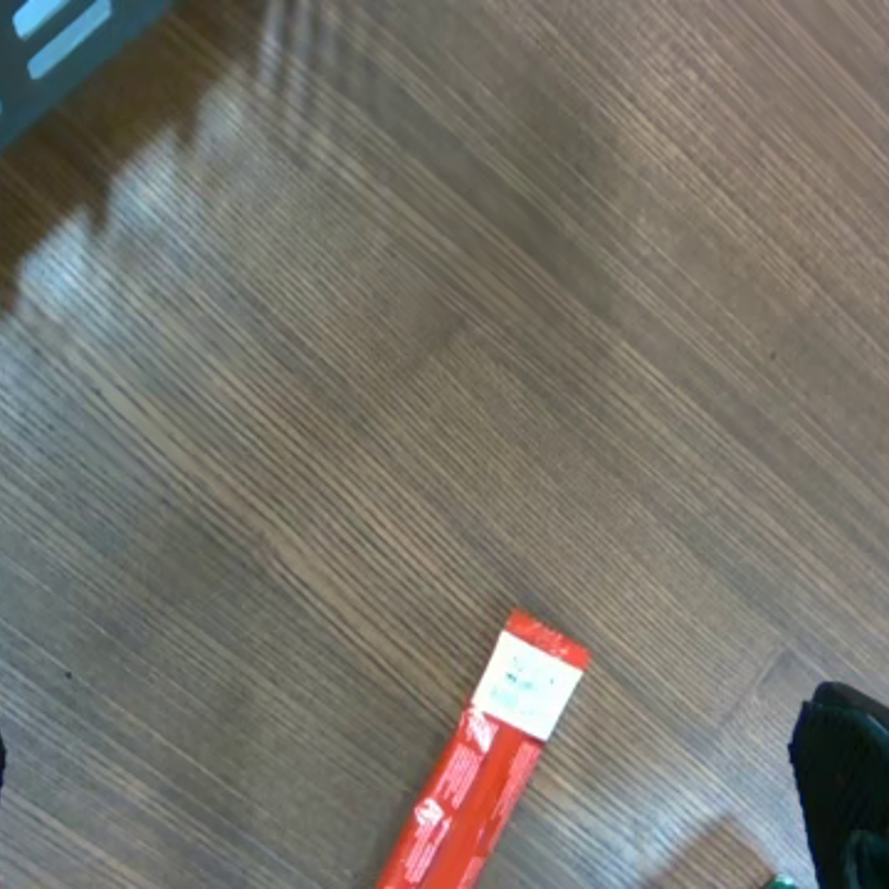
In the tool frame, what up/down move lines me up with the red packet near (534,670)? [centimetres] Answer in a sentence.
The TCP, moving up or down in the gripper's frame to center on the red packet near (534,670), needs to go 10.4 centimetres down.
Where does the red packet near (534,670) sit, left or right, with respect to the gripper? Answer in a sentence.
For alignment with the red packet near (534,670), the direction of travel is right.
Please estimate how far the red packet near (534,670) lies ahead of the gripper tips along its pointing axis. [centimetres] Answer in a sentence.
In the gripper's forward direction, the gap from the tips to the red packet near (534,670) measures 12.7 centimetres.
